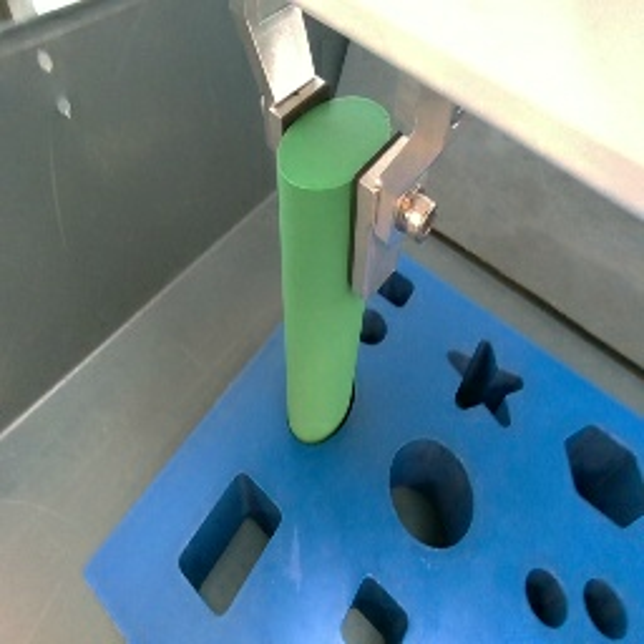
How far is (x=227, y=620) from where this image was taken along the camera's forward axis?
0.540 feet

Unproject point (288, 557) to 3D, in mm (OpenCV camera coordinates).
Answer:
(-12, 81, 178)

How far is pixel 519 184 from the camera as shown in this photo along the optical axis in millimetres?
331

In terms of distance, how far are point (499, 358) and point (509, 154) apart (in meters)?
0.164

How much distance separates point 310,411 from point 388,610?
0.260 feet

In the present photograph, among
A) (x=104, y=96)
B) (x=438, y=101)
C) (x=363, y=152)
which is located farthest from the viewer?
(x=104, y=96)

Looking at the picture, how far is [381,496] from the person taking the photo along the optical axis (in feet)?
0.639

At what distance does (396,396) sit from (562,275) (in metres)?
0.194

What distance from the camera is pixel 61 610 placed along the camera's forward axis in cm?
20.6

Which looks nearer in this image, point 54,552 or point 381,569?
point 381,569

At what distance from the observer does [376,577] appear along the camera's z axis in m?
0.176

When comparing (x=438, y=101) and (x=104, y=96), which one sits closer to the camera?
(x=438, y=101)

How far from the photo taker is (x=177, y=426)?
261mm

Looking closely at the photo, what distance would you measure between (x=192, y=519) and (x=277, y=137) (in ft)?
0.446

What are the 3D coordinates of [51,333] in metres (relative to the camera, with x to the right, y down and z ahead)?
(-0.176, 0.006, 0.260)

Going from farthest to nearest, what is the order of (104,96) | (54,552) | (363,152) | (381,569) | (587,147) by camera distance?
1. (104,96)
2. (54,552)
3. (381,569)
4. (363,152)
5. (587,147)

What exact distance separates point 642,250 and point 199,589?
355 mm

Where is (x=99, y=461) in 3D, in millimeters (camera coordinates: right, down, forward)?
(-136, 66, 245)

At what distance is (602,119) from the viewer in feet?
0.216

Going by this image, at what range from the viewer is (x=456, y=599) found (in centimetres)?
17.3

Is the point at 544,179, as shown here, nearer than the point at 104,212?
No

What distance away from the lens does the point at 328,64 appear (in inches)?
15.30

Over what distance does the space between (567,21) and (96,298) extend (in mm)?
291
